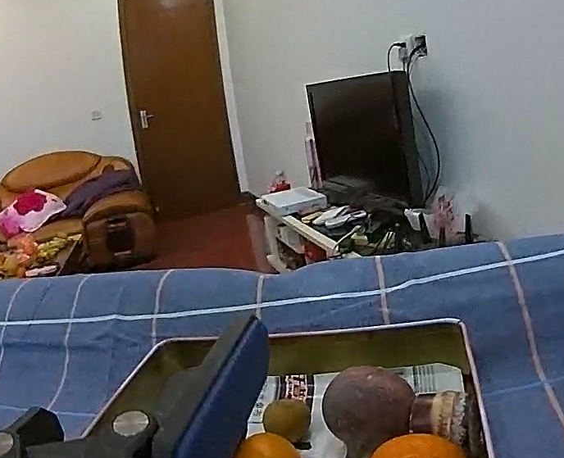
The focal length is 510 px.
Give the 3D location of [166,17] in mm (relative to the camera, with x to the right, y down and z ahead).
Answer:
(-1133, -1837, 4198)

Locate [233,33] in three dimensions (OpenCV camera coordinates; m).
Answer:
(-0.474, -1.625, 4.050)

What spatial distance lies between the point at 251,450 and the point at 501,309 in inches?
7.16

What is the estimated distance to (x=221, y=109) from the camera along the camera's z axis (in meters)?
4.503

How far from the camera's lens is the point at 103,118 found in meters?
4.165

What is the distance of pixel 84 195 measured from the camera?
3.530 metres

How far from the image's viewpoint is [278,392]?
0.321 metres

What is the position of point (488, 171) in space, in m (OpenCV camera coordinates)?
(0.605, -0.167, 1.387)

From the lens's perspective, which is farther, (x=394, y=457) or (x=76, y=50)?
(x=76, y=50)

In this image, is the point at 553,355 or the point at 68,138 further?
the point at 68,138

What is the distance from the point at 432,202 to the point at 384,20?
28.35 inches

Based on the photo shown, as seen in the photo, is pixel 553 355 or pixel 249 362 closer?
pixel 249 362

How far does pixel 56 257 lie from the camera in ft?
7.092

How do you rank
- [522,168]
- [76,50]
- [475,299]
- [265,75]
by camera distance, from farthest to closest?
[76,50]
[265,75]
[522,168]
[475,299]

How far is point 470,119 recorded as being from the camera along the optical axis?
141.4 cm

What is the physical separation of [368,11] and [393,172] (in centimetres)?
71.7

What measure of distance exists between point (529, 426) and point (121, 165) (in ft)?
13.084

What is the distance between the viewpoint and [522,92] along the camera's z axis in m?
1.175

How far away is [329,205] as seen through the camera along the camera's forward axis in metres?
2.132

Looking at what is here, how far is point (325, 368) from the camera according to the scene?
0.317m

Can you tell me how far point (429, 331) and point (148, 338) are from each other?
0.705 feet

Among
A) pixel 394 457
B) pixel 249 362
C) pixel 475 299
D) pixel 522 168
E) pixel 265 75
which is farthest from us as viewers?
pixel 265 75

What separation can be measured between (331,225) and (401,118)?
0.523 meters
